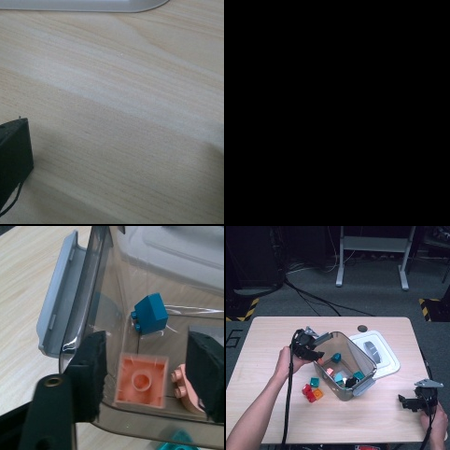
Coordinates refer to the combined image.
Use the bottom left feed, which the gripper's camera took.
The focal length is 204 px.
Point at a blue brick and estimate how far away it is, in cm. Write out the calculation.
Pixel: (151, 313)
Opposite edges: (144, 298), (155, 332)
Size in the image = sqrt((155 - 144)**2 + (332 - 298)**2) = 36 px
True size ~ 4.1 cm
Distance = focal length * true size / size in the image = 204 * 4.1 / 36 = 23.2 cm
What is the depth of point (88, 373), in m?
0.071
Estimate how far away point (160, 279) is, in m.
0.275
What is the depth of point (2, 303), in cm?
27.0
